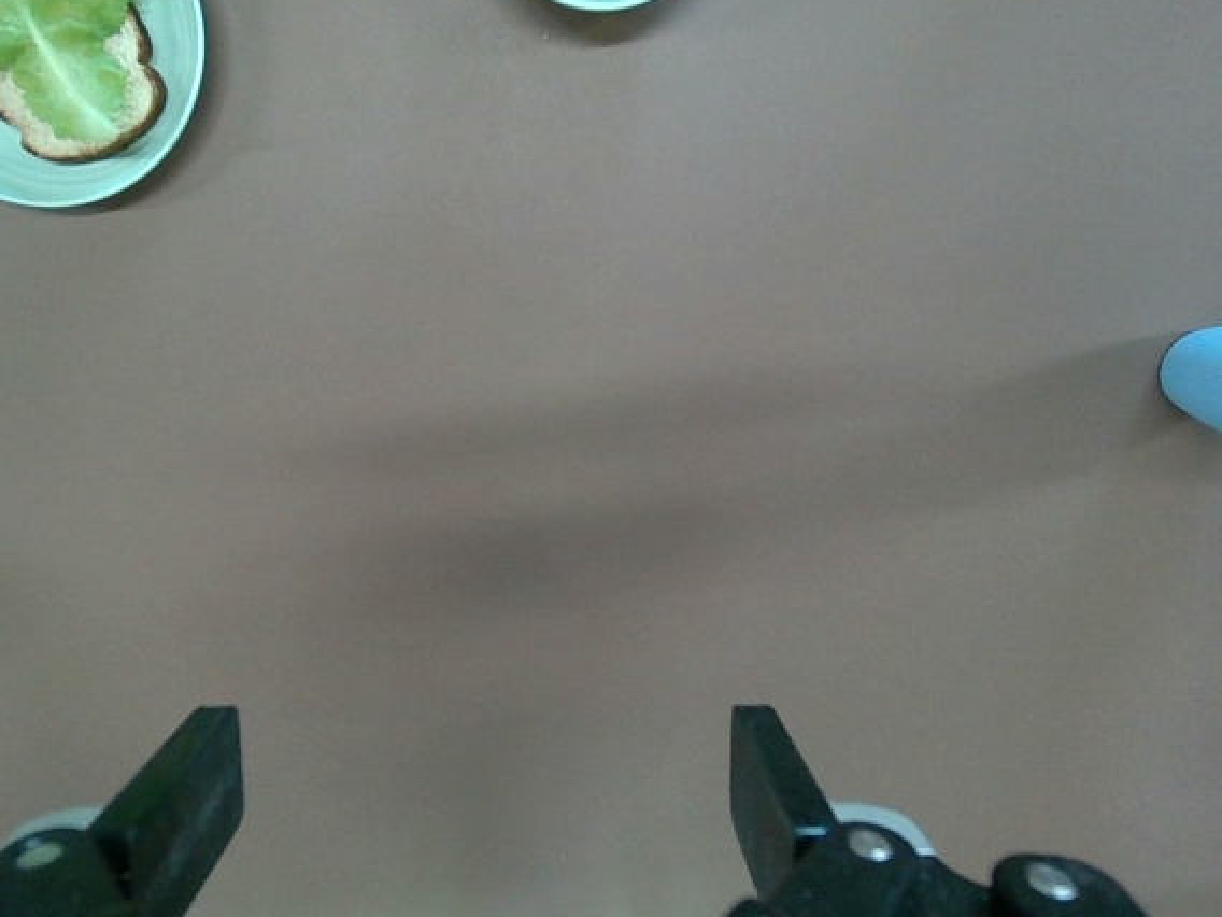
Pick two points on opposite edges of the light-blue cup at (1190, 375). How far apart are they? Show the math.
Real size ≈ 5.1 cm
Edges: (1190, 334), (1190, 414)
Size in the image = 414 − 334 = 80 px
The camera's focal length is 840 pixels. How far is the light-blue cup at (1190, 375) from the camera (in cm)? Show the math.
Depth = focal length × real size ÷ size in the image = 840 × 5.1 ÷ 80 = 53.5 cm
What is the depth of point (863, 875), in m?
0.10
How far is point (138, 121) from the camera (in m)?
0.49
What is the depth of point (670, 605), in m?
0.58
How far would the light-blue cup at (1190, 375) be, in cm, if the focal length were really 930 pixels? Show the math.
Depth = focal length × real size ÷ size in the image = 930 × 5.1 ÷ 80 = 59.3 cm
